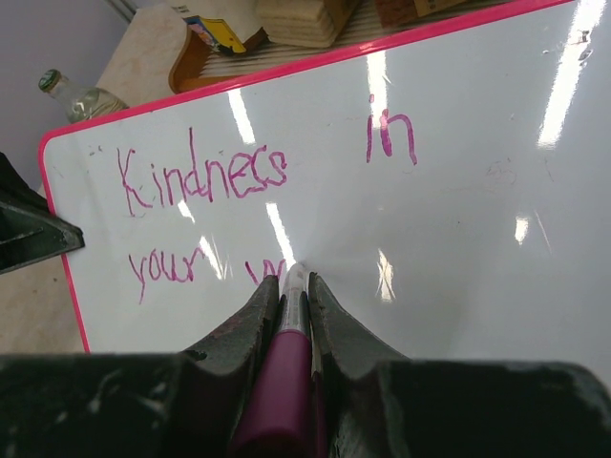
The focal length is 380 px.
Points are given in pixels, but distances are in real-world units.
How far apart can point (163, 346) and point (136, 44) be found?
66.5 centimetres

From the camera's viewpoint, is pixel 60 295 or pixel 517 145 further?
pixel 60 295

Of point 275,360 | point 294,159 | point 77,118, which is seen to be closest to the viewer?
point 275,360

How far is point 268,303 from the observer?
0.368ft

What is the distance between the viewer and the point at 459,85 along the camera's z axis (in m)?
0.165

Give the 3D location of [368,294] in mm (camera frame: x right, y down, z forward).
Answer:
(34, 34, 204)

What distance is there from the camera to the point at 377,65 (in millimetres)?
179

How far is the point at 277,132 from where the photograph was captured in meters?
0.210

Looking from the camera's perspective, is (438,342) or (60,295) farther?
(60,295)

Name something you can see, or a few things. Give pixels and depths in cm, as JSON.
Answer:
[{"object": "pink marker", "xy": [284, 381], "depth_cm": 7.3}]

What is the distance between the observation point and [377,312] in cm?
20.3

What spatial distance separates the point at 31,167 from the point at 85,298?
533mm

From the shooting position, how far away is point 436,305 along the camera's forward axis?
18.8 cm

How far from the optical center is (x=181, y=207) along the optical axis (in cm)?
25.2

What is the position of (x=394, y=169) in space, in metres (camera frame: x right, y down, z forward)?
(0.044, -0.031, 0.185)

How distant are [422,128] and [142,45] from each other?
2.349 ft

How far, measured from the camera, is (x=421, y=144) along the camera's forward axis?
0.582 ft
